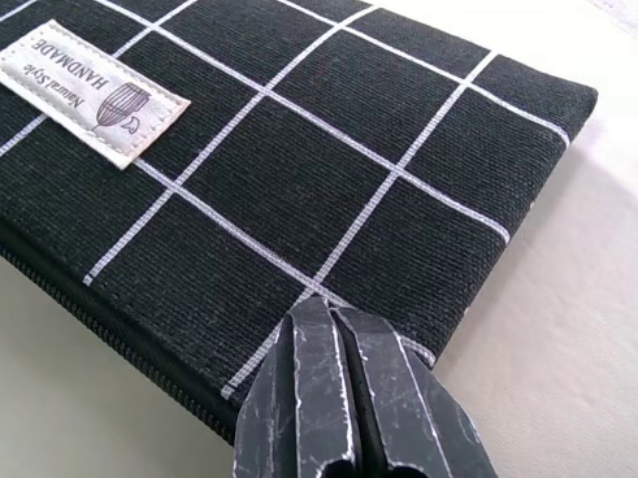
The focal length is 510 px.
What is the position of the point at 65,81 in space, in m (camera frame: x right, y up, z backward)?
(-0.066, 0.041, -0.130)

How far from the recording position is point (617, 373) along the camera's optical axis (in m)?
0.116

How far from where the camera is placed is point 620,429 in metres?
0.109

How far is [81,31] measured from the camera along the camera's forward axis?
0.140 metres

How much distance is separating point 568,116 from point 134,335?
0.388ft

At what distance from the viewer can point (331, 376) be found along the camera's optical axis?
6.8cm

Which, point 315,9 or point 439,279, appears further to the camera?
point 315,9

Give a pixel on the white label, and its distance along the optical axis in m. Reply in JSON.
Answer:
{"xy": [83, 92], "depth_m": 0.129}

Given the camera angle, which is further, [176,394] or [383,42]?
[383,42]

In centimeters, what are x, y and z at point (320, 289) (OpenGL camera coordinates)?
(0.0, -1.0, -10.7)

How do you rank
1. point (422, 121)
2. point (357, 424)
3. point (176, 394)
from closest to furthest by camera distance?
point (357, 424) → point (176, 394) → point (422, 121)

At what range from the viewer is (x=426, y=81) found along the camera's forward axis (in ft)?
0.450

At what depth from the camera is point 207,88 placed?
13.2 cm

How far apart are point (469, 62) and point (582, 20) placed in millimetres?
69

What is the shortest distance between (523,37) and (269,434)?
0.165 metres

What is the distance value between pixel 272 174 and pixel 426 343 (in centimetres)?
5.1

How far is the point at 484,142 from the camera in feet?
0.422

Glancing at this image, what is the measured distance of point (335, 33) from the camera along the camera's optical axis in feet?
0.477
